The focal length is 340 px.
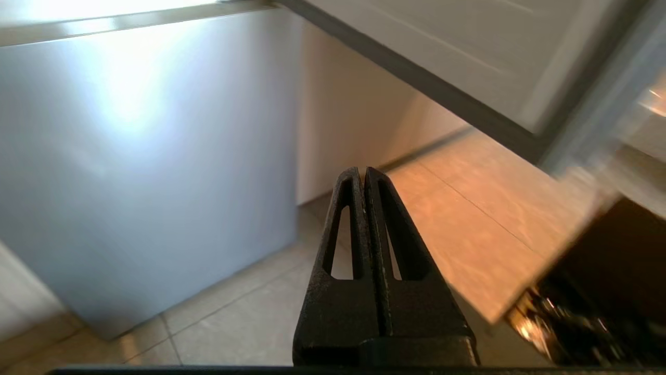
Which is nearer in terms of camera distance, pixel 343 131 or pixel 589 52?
pixel 589 52

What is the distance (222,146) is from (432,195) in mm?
998

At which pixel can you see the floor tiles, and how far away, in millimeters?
(468, 219), 1401 millimeters

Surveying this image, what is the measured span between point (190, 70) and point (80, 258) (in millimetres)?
468

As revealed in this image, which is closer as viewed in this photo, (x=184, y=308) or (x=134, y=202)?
(x=134, y=202)

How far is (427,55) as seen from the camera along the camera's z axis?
14.72 inches

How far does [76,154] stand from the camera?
22.70 inches

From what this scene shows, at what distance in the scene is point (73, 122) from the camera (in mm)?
544

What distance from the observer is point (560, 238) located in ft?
4.52

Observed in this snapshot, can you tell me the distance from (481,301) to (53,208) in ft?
3.97

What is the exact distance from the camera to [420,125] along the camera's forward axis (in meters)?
1.41

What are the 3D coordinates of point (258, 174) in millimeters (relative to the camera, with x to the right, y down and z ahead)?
(-196, -35, 879)

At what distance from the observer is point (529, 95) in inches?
12.08

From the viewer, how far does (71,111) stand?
533 mm

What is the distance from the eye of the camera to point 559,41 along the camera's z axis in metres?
0.27

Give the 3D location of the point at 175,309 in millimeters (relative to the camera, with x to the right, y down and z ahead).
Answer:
(-486, 373, 1025)

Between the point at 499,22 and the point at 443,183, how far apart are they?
4.234 feet
